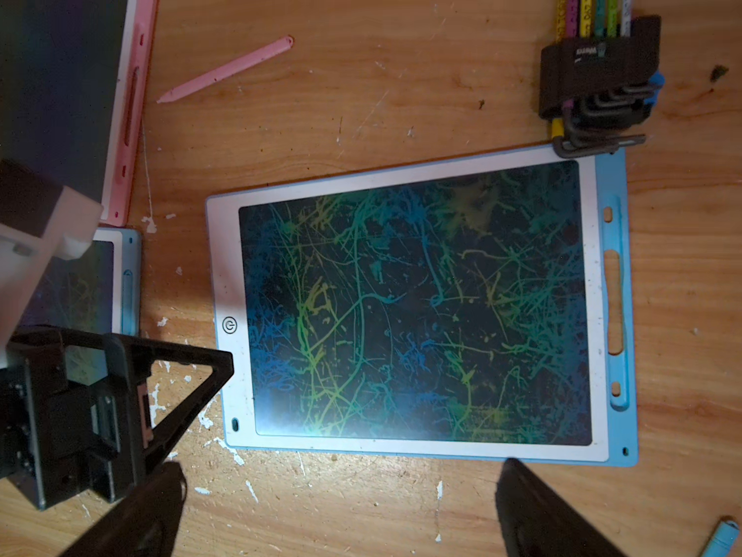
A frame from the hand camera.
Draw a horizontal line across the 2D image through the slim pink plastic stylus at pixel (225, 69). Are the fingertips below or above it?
The fingertips appear below the slim pink plastic stylus at pixel (225, 69) in the 2D image.
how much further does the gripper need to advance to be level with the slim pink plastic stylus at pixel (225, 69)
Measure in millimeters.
It's 239 mm.
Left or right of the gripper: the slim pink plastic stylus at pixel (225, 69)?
Easy: left.
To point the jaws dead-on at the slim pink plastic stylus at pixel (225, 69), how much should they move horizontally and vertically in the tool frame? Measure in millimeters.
Move the gripper 93 mm left and 116 mm up.
